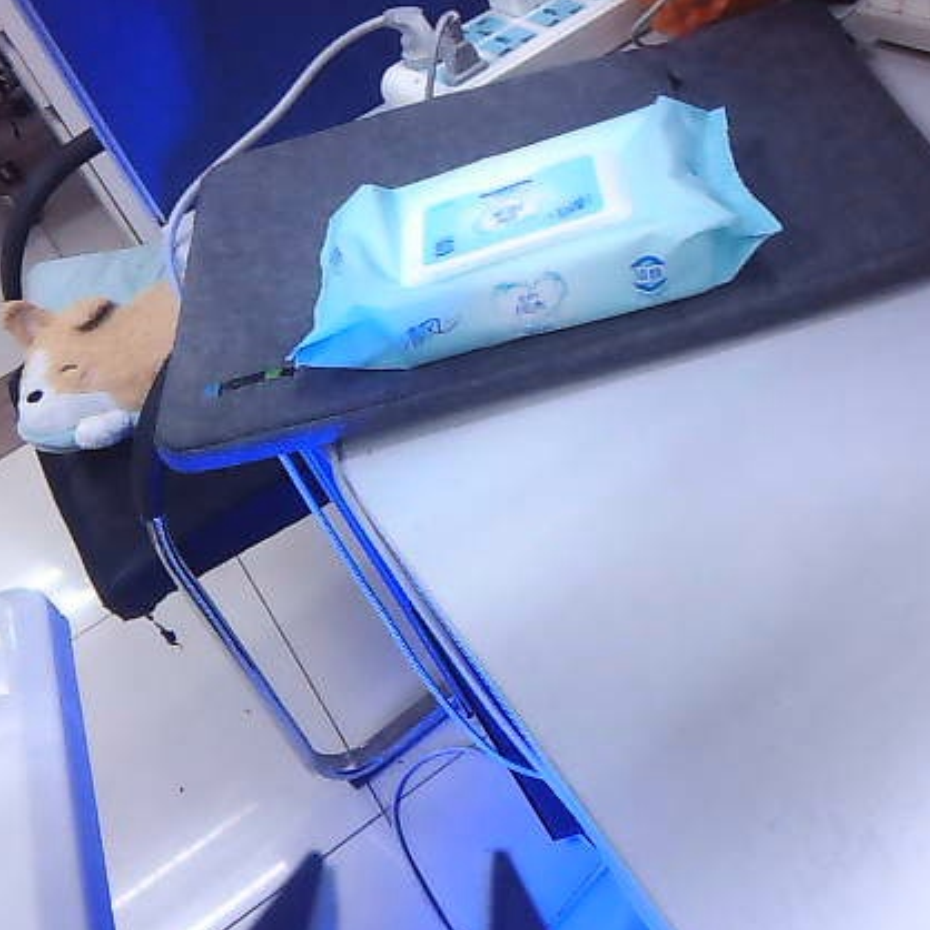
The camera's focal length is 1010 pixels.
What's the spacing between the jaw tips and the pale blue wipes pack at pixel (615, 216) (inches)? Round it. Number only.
16

